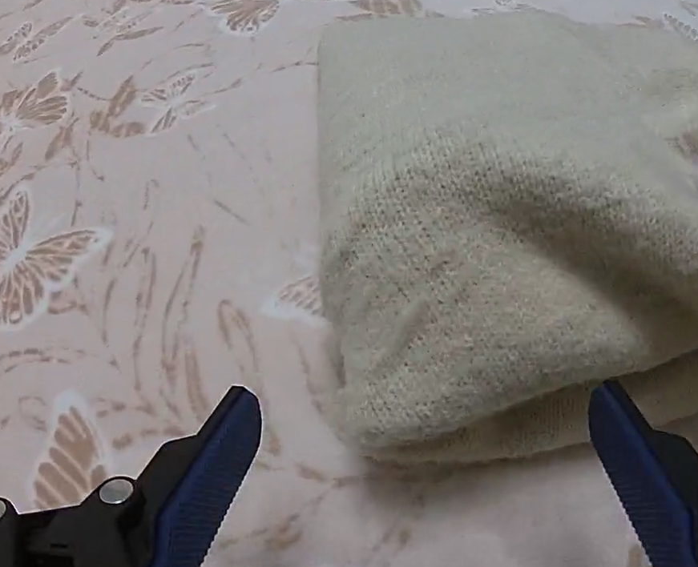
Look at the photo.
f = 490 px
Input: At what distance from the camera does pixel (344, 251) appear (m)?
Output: 0.141 meters, roughly.
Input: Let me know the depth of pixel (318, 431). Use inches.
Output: About 6.8 inches.
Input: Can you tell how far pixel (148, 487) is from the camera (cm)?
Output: 8.2 centimeters or so.
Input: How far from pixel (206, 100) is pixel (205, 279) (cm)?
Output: Straight line: 15.2 centimeters.
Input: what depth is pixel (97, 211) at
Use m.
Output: Approximately 0.254 meters.
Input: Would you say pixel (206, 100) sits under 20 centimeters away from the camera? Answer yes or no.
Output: no
